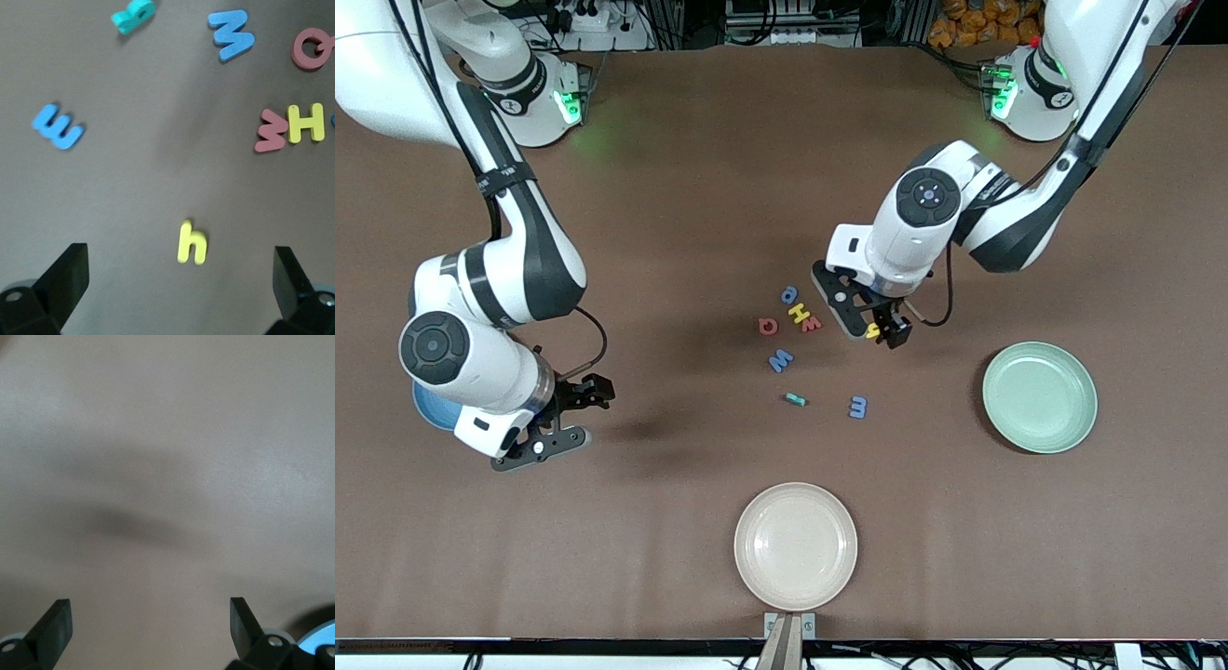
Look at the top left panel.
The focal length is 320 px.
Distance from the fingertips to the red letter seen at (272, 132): 5.6 inches.
